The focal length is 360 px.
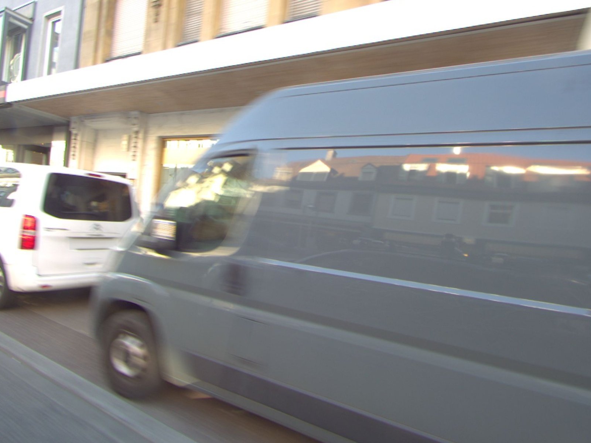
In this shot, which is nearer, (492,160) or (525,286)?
(525,286)

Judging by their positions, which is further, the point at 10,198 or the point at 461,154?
the point at 10,198

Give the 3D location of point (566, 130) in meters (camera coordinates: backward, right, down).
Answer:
(-1.64, 1.16, -0.38)

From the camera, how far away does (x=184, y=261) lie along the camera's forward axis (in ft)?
8.33

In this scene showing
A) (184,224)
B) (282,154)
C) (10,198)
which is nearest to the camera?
(282,154)

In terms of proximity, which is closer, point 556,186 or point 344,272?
point 556,186

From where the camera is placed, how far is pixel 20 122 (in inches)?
413

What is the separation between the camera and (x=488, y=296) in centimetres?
169

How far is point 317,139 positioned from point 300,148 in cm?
12

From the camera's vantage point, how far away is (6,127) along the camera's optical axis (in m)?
11.5

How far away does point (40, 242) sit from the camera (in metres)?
4.43

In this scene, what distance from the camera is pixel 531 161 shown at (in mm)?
1704

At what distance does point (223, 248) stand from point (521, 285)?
161cm

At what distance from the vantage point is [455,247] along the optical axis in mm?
1777

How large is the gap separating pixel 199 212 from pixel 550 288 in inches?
81.6

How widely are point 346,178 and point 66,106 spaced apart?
357 inches

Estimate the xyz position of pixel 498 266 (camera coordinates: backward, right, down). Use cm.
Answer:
(-171, 92, 20)

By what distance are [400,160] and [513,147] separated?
0.49m

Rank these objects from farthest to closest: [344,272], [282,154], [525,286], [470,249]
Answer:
1. [282,154]
2. [344,272]
3. [470,249]
4. [525,286]

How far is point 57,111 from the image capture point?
921cm

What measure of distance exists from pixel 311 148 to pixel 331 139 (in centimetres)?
12

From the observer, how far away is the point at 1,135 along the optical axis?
41.0 ft

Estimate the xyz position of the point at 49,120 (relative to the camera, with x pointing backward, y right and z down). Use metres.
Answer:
(-9.86, -6.84, -2.70)
